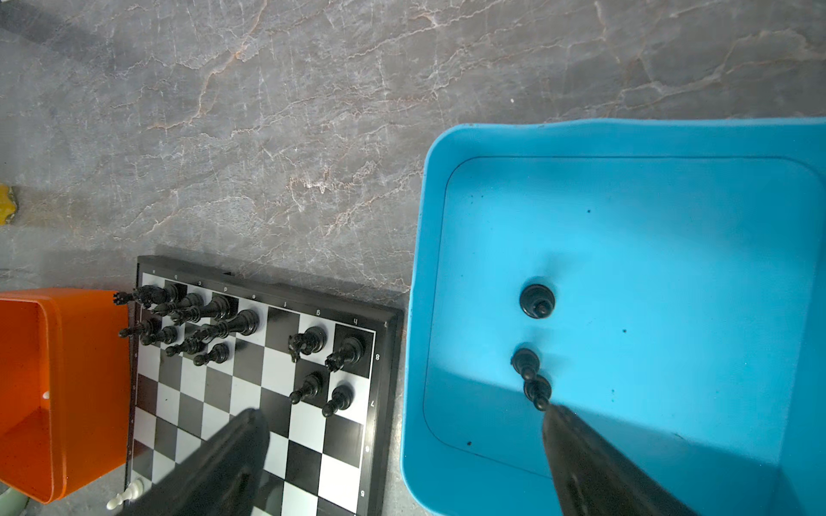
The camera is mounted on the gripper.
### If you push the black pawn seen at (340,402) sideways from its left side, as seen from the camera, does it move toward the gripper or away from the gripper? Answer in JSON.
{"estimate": "toward the gripper"}

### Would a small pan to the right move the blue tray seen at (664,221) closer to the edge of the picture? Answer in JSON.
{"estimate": "no"}

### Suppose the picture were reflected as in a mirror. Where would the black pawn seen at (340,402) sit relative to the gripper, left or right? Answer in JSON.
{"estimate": "right"}

